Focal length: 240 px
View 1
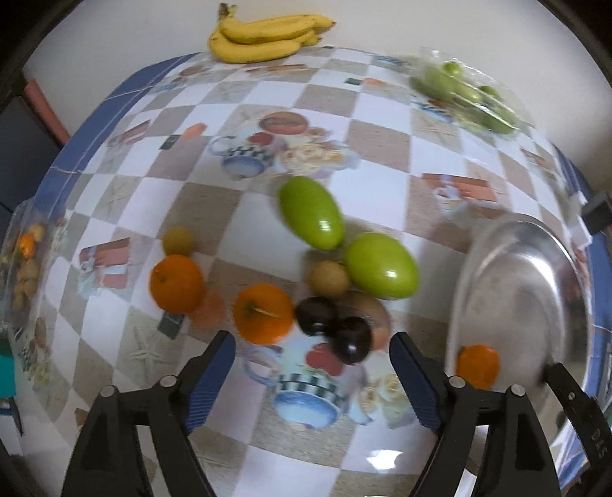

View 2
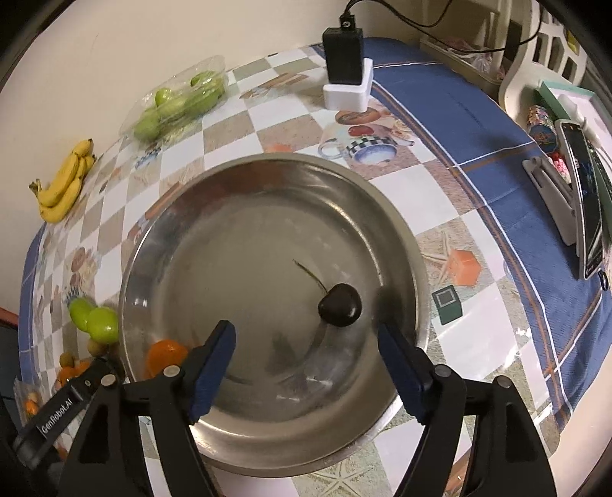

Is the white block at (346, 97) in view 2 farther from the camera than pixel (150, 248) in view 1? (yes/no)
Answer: yes
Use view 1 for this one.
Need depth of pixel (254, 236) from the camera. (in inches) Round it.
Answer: 7
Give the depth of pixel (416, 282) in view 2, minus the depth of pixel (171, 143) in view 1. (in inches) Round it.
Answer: -3
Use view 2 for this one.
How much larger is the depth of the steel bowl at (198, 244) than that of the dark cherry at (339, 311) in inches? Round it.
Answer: 2
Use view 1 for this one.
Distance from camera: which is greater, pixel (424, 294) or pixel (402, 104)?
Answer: pixel (402, 104)
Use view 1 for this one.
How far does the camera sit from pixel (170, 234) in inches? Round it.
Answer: 6
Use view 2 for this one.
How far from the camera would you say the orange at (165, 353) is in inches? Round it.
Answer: 5
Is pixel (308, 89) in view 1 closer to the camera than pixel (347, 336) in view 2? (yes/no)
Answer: no
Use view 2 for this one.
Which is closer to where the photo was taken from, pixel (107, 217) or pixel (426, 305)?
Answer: pixel (426, 305)
